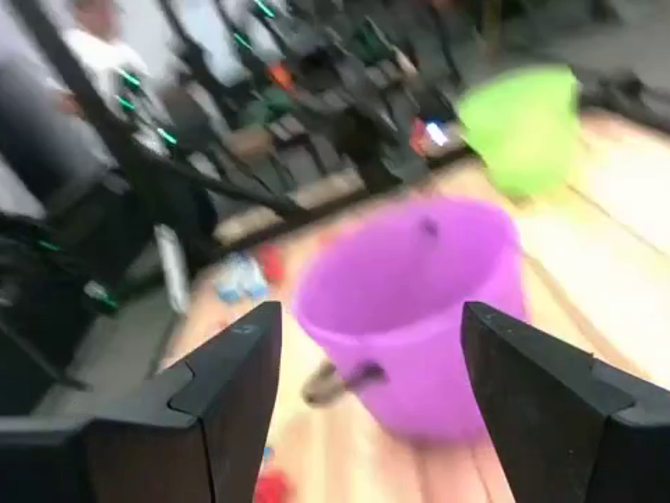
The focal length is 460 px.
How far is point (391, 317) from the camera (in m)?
0.440
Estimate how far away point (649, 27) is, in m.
3.059
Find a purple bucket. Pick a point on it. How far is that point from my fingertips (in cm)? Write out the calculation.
Where the fingertips would meet: pixel (384, 325), depth ≈ 10.9 cm
Purple bucket: pixel (430, 259), depth ≈ 42.1 cm
Ahead = object depth - fingertip depth = 42.1 - 10.9 = 31.2 cm
Right of the fingertips ≈ 7.3 cm
Down from the fingertips ≈ -0.8 cm
Straight-line distance = sqrt(ahead^2 + right^2 + down^2) = sqrt(31.2^2 + 7.3^2 + (-0.8)^2) = 32.1 cm
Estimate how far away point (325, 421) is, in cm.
40.7
